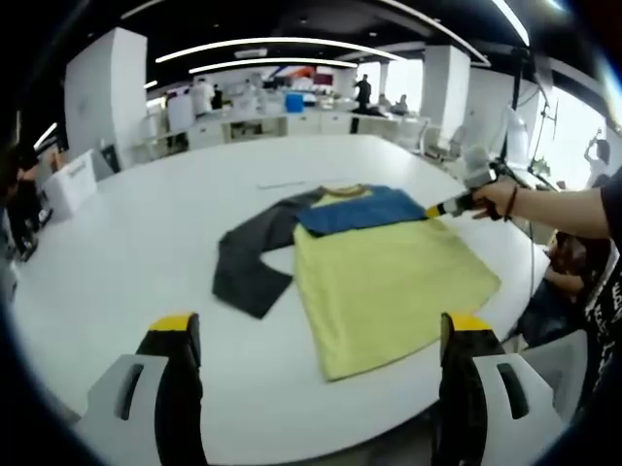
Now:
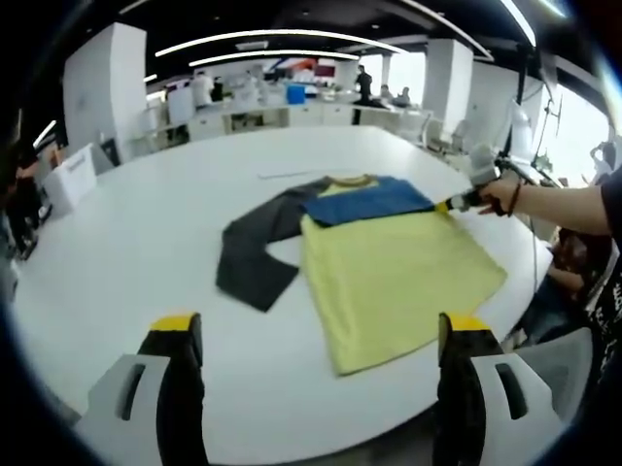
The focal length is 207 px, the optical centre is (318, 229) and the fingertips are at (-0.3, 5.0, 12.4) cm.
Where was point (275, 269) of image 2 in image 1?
[269, 277]
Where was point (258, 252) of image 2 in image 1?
[252, 261]
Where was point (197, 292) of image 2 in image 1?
[193, 298]
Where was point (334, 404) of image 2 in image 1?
[324, 409]
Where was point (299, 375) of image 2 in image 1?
[290, 380]
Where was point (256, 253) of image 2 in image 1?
[250, 262]
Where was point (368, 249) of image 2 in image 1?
[360, 258]
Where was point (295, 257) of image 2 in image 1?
[289, 266]
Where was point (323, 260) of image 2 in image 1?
[314, 269]
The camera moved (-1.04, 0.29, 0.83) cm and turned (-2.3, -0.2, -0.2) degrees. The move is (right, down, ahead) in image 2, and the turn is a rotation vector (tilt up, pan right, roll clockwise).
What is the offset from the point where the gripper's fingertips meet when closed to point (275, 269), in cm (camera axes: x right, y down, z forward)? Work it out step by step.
Same point in image 1: (269, 277)
Lens distortion: small
Corrected for the turn = (269, 277) rotated by (2.3, 0.2, 0.2) degrees = (270, 268)
Shift in x = 270 − 275 = -5 px, too small to triangulate
Depth by eye ≈ 29.4 cm
Right of the camera ≈ -6.3 cm
Down from the camera ≈ 5.9 cm
Offset = (right, down, depth) − fingertips = (-6.3, 5.9, 29.4) − (-0.3, 5.0, 12.4) = (-6.0, 0.9, 17.0) cm
Between the fingers? no
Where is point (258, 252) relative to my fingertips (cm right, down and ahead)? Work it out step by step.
Same point in image 1: (252, 261)
Lens distortion: small
Corrected for the turn = (252, 261) rotated by (2.3, 0.2, 0.2) degrees = (253, 252)
Shift in x = 253 − 258 = -5 px, too small to triangulate
Depth by eye ≈ 31.7 cm
Right of the camera ≈ -9.6 cm
Down from the camera ≈ 3.8 cm
Offset = (right, down, depth) − fingertips = (-9.6, 3.8, 31.7) − (-0.3, 5.0, 12.4) = (-9.3, -1.2, 19.3) cm
Between the fingers? no
